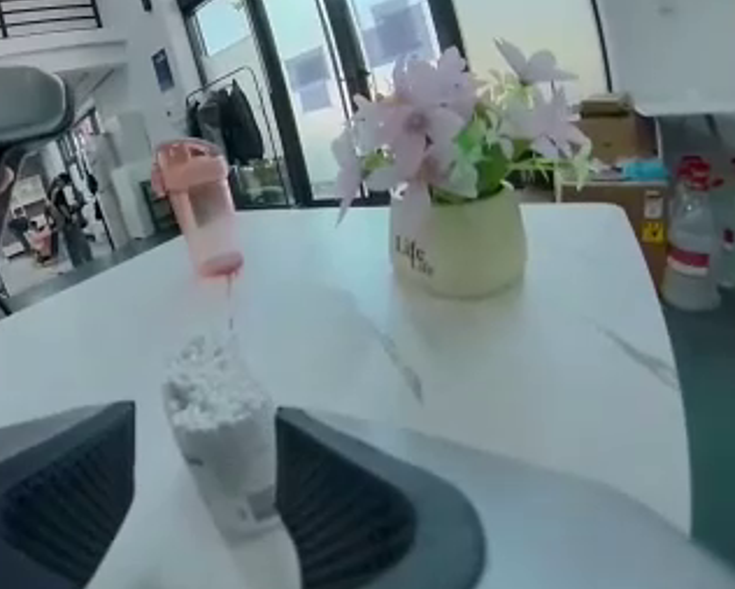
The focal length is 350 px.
> Give the depth of the container located at (229, 438) relative to the camera. Give it in meters. Leave out the unit.
0.11
> Figure out whether the surface at (198, 59) or the surface at (66, 403) is nearer the camera.
surface at (66, 403)
> From the camera's point of view, is the surface at (80, 50) or the surface at (24, 252) farther away?
surface at (24, 252)
> What's the z-distance of the surface at (122, 98) from the camera (meters)? Leave out the unit.
3.34
> Is the surface at (70, 105) or the surface at (326, 145) the nearer one?
surface at (70, 105)
> Using depth, how far is the surface at (24, 252) from the surface at (122, 98) (meters)? Leave out the unit.
2.75
